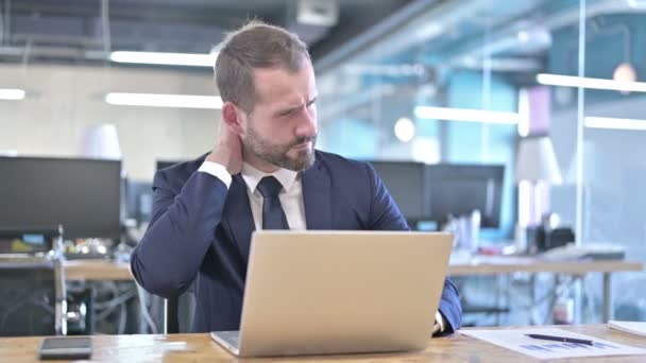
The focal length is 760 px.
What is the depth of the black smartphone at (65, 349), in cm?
117.3
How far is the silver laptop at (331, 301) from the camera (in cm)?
114.5
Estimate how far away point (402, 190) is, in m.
3.793
